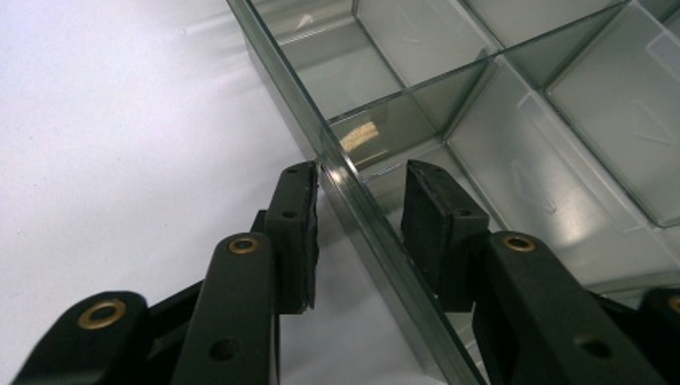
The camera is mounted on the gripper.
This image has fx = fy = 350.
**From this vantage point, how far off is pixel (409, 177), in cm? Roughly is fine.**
9

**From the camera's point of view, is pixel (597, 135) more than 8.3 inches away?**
no

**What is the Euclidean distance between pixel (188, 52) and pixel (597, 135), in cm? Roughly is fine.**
15

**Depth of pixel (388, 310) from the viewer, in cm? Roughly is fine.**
10

